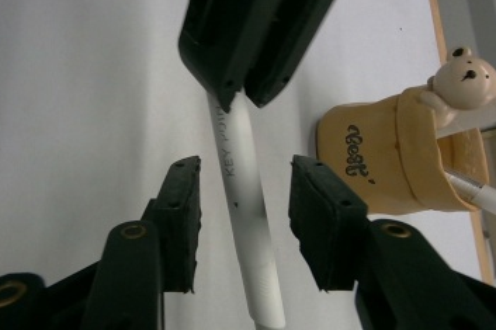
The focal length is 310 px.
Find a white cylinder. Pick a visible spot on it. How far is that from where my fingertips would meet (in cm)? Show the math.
Where the fingertips would meet: pixel (244, 179), depth ≈ 11.2 cm
White cylinder: pixel (232, 124), depth ≈ 9.8 cm
Ahead = object depth - fingertip depth = 9.8 - 11.2 = -1.4 cm
Right of the fingertips ≈ -0.5 cm
Down from the fingertips ≈ -1.8 cm
Straight-line distance = sqrt(ahead^2 + right^2 + down^2) = sqrt((-1.4)^2 + (-0.5)^2 + (-1.8)^2) = 2.3 cm
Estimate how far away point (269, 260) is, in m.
0.103
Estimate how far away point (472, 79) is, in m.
0.145
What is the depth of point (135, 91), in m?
0.154
